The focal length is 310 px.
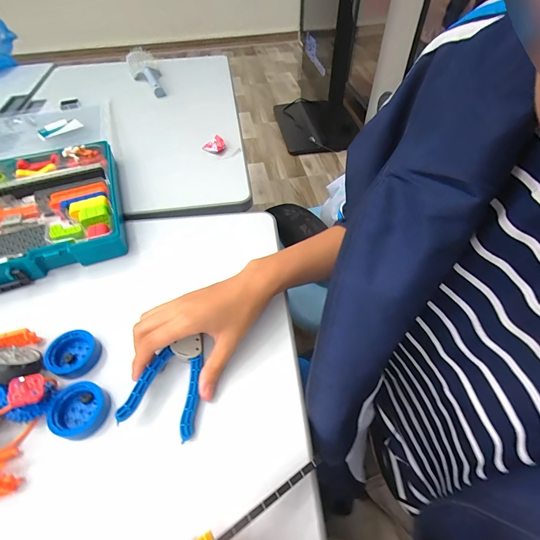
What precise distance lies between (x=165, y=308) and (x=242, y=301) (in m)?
0.079

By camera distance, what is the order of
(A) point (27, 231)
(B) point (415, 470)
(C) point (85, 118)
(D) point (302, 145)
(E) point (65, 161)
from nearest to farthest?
(B) point (415, 470) → (A) point (27, 231) → (E) point (65, 161) → (C) point (85, 118) → (D) point (302, 145)

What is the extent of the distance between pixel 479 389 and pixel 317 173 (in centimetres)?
153.7

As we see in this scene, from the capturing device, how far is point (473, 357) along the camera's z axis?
20.1cm

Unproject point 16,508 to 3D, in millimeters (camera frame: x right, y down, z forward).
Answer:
(-214, 202, 264)

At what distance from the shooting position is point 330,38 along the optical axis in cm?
213.9

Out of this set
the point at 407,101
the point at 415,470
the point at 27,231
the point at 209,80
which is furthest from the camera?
the point at 209,80

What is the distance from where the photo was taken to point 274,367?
1.120ft

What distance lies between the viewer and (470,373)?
20.4 cm

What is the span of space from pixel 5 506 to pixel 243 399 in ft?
0.704

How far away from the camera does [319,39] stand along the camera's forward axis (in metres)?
2.104

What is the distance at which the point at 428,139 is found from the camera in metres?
0.189

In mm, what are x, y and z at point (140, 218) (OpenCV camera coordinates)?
(-200, -80, 484)

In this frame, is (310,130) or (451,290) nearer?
(451,290)

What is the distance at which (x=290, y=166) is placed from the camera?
178.8 cm

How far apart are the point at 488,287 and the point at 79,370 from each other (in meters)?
0.371

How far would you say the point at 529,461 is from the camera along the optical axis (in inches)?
6.47

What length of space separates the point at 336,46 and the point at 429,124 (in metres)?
1.532

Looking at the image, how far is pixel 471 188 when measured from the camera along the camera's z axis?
6.34 inches

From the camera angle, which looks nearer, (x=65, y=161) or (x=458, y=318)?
(x=458, y=318)

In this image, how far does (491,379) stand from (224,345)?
0.219 meters

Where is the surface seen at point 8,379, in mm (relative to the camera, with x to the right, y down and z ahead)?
(-244, 102, 293)

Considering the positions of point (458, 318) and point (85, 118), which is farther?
point (85, 118)
